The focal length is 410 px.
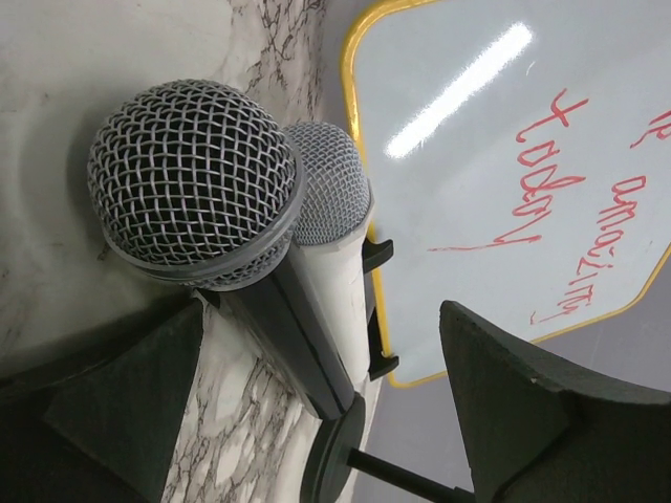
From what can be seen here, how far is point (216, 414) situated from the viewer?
0.610 feet

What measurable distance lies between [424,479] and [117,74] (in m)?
0.37

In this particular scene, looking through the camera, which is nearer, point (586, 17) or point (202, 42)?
point (202, 42)

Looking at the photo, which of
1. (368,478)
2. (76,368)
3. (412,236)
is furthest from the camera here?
(368,478)

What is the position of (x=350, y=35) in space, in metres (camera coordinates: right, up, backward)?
(0.005, 0.092, -0.170)

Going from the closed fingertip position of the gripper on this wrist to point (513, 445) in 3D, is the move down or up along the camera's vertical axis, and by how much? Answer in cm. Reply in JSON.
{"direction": "down", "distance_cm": 2.2}

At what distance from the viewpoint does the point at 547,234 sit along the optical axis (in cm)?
30.3

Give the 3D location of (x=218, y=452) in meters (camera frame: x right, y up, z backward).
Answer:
(-0.058, -0.094, -0.195)

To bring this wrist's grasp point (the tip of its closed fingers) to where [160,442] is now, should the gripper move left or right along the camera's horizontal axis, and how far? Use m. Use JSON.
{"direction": "left", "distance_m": 0.043}

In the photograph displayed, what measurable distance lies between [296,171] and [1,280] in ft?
0.23

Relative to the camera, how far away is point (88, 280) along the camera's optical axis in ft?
0.36

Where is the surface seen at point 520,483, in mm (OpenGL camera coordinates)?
(37, -47, -84)

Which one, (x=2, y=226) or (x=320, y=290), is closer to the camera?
(x=2, y=226)

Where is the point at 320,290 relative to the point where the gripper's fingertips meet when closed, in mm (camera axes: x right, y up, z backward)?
(-1, 4, -33)

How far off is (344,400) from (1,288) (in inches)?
7.47

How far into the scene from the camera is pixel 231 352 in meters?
0.18

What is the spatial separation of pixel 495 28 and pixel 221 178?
161 mm

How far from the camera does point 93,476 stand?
0.08 m

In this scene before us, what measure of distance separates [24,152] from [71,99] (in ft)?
0.05

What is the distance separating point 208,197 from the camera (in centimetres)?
8.6

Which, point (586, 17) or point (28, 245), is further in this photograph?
point (586, 17)

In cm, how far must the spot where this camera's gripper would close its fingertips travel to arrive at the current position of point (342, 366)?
7.8

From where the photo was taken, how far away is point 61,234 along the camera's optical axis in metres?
0.10

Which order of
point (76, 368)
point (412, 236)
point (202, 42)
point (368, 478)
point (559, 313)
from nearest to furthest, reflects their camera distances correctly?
1. point (76, 368)
2. point (202, 42)
3. point (412, 236)
4. point (559, 313)
5. point (368, 478)

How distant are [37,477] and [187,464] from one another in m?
0.12

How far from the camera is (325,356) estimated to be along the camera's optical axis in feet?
0.60

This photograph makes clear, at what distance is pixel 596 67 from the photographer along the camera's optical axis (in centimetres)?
21.2
